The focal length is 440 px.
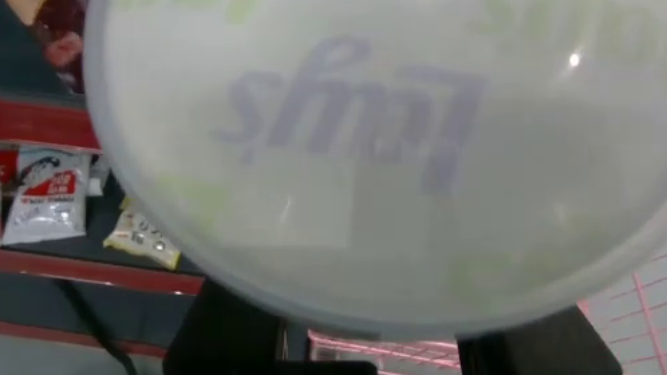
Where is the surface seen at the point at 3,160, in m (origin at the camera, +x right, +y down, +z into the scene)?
(-0.591, -0.049, 0.782)

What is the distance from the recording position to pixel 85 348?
110.9 centimetres

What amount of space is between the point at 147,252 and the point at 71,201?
0.557 ft

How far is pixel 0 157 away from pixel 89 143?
551 mm

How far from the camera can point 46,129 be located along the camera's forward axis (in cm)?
38.1

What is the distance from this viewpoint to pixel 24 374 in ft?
3.586

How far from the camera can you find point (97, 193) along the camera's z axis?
0.780 metres

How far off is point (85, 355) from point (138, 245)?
1.883 ft

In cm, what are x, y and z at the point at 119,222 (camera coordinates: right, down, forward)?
(-36.2, 6.1, 74.6)

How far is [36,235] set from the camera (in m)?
0.747

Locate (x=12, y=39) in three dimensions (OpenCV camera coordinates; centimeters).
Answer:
(-30.5, -14.1, 41.1)

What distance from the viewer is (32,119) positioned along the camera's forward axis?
37.7cm

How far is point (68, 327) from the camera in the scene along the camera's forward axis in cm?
106.6

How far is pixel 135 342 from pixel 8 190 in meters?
0.471

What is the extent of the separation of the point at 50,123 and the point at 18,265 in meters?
0.522

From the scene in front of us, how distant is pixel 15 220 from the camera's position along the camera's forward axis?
2.466 feet

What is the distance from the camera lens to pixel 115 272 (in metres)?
0.743

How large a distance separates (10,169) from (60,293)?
452mm

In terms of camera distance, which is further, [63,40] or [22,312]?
[22,312]
